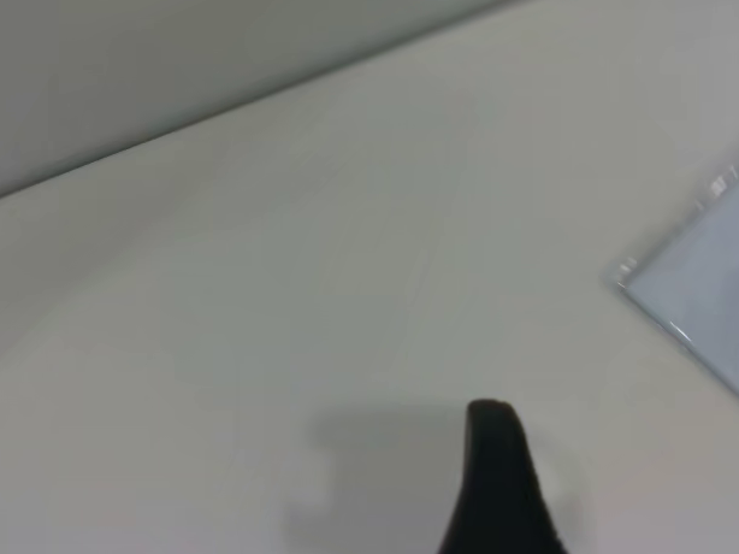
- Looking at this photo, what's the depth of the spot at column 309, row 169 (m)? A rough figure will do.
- 0.50 m
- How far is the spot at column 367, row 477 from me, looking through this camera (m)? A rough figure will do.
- 0.44 m
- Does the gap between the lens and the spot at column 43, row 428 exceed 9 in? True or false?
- true
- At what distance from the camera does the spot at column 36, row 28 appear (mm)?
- 405 mm
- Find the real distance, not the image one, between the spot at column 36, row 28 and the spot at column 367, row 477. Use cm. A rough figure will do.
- 31 cm
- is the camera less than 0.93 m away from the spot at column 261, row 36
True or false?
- true
